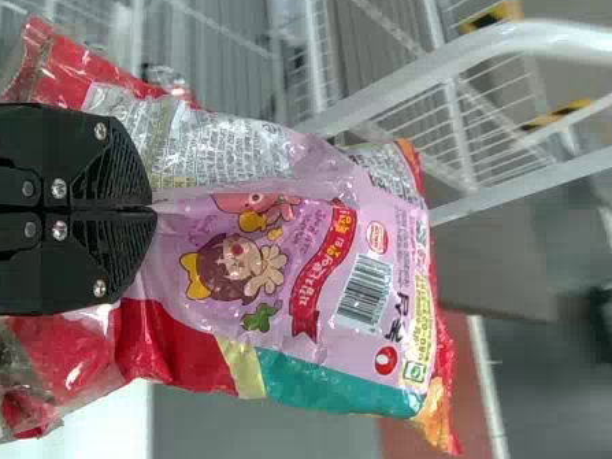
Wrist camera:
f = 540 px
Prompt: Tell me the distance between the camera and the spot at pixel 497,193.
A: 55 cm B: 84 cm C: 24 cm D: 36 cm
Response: A

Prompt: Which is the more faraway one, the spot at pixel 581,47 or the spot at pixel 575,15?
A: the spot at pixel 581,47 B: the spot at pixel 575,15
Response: B

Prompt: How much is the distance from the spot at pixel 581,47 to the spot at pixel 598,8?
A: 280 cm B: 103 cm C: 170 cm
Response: C

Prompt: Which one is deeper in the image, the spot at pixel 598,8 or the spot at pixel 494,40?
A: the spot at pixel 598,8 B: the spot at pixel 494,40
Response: A

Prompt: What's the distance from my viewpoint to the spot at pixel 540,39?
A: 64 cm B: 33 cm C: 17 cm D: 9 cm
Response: B

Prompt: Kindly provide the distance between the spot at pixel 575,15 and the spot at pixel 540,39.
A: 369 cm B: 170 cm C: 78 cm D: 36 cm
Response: B

